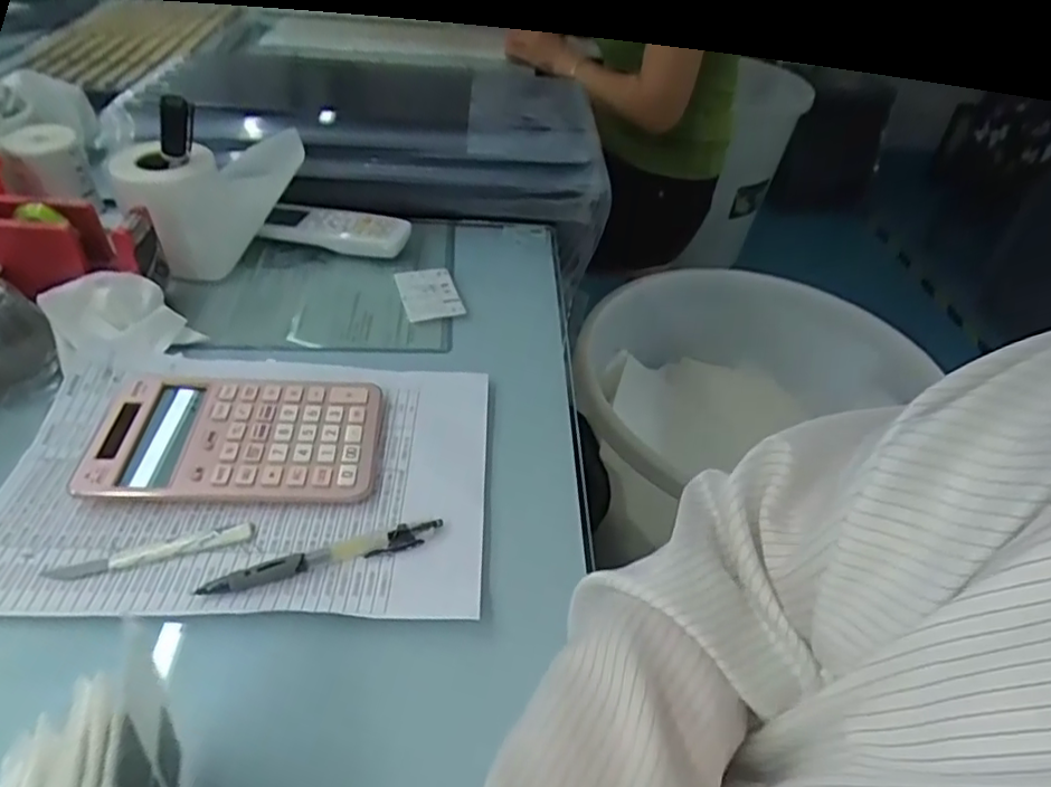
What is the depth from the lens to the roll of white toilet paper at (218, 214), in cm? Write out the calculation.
Edges: (107, 164), (302, 163)
Real size parallel to the image plane ≈ 17.9 cm
Size in the image = √((302 − 107)² + (164 − 163)²) = 195 px
Focal length ≈ 680 px
Distance = focal length × real size / size in the image = 680 × 17.9 / 195 = 62.4 cm
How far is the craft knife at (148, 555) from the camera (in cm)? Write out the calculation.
Edges: (45, 577), (255, 529)
Real size parallel to the image plane ≈ 12.4 cm
Size in the image = √((255 − 45)² + (577 − 529)²) = 215 px
Distance = focal length × real size / size in the image = 680 × 12.4 / 215 = 39.2 cm
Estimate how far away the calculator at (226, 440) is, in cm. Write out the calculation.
Edges: (93, 438), (381, 446)
Real size parallel to the image plane ≈ 19.3 cm
Size in the image = √((381 − 93)² + (446 − 438)²) = 288 px
Distance = focal length × real size / size in the image = 680 × 19.3 / 288 = 45.6 cm
